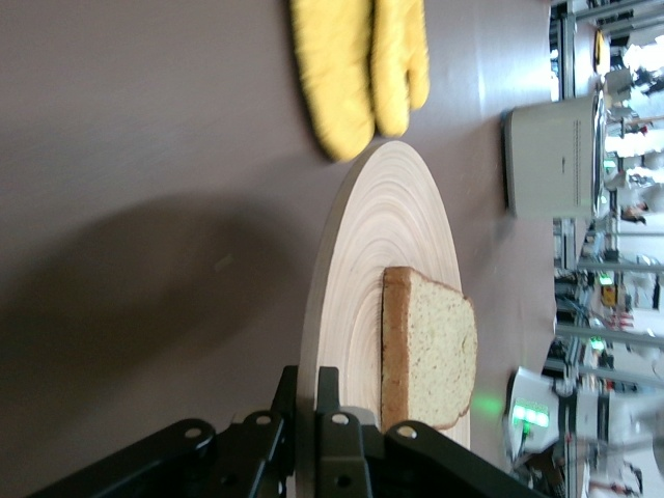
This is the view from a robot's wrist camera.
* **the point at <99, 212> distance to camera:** 8.7 inches.
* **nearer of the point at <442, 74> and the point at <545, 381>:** The point at <442, 74>.
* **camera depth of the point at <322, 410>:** 5.0 inches.
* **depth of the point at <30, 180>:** 7.7 inches.
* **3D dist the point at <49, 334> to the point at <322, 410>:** 6.3 inches.
